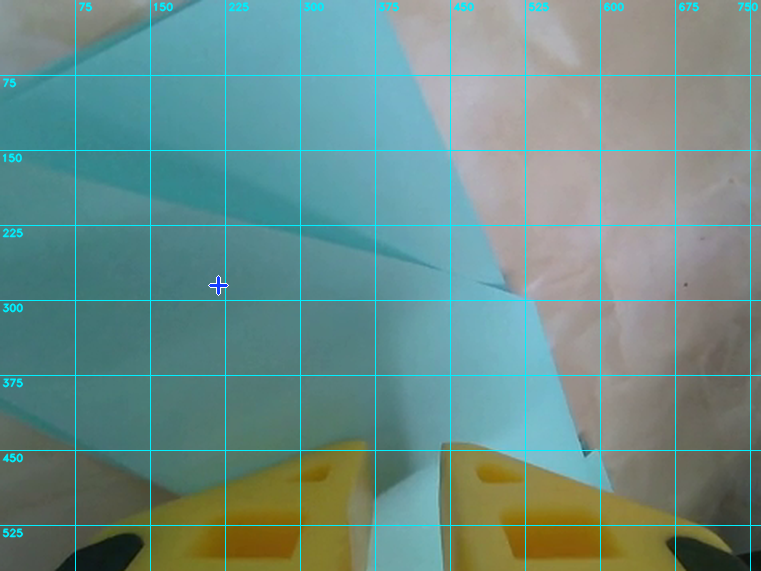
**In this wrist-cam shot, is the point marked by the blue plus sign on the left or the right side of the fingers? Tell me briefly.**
Left, judging by the image.

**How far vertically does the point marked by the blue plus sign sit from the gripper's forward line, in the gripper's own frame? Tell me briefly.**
0.032 metres up relative to the gripper axis.

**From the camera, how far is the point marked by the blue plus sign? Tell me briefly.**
Roughly 0.080 metres from the viewpoint.

